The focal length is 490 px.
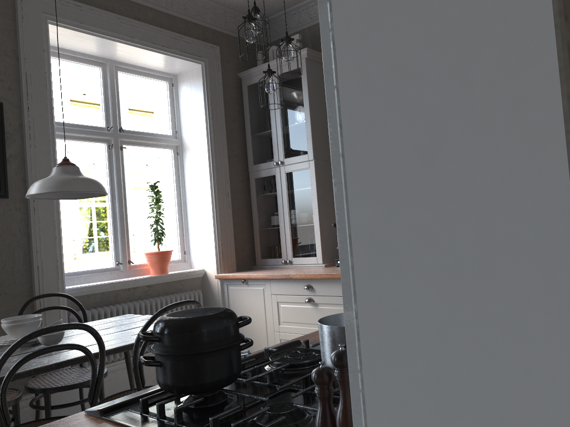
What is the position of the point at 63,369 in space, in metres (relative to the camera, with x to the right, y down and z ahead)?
(-1.50, 0.97, 3.05)

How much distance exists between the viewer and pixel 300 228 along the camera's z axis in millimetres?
4389

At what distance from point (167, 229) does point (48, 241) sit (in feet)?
18.0

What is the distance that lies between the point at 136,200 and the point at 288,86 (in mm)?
4806

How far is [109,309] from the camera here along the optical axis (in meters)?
3.76

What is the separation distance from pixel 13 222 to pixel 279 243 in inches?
84.8

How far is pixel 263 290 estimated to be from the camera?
4060mm

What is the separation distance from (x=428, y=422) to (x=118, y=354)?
3815 millimetres

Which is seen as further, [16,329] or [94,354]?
[16,329]

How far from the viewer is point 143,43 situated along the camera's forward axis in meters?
4.01

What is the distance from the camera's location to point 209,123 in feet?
14.7

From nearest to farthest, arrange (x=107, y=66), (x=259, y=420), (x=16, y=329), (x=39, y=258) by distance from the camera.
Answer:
1. (x=259, y=420)
2. (x=16, y=329)
3. (x=39, y=258)
4. (x=107, y=66)

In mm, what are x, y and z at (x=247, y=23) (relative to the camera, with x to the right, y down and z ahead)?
(-340, -1101, 2848)

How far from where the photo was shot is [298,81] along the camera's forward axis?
437 centimetres

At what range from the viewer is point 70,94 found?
24.9 ft

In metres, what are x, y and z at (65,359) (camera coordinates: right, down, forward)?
(-1.00, 0.61, 2.05)

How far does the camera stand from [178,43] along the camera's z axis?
14.0 feet

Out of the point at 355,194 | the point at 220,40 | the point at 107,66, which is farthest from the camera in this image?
the point at 220,40

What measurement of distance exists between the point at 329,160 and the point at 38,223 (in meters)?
2.37

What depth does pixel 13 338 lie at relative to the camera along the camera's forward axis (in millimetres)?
2500

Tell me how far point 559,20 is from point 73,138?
13.6 feet

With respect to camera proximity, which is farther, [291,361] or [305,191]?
[305,191]
